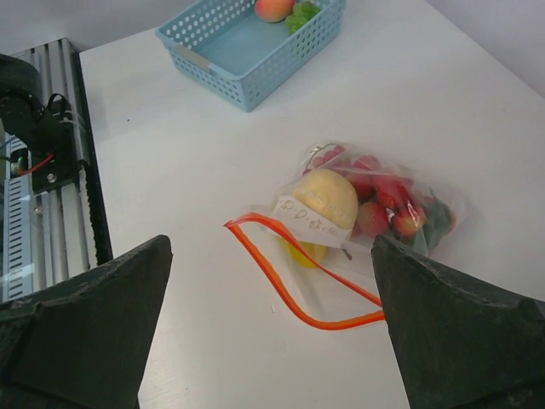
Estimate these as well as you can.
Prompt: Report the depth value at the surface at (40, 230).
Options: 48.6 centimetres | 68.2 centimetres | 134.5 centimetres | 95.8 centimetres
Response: 48.6 centimetres

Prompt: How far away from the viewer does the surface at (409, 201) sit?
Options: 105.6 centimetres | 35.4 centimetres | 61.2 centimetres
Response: 35.4 centimetres

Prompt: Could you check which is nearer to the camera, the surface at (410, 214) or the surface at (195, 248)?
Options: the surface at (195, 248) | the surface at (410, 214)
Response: the surface at (410, 214)

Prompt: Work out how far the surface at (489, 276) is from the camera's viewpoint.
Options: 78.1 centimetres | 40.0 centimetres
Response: 40.0 centimetres

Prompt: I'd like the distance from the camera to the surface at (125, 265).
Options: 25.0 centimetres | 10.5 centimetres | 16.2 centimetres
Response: 10.5 centimetres

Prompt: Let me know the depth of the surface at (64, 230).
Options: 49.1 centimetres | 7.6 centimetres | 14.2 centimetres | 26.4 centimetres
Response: 49.1 centimetres

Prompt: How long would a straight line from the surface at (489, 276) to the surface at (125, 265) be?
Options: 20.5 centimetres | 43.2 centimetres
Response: 43.2 centimetres

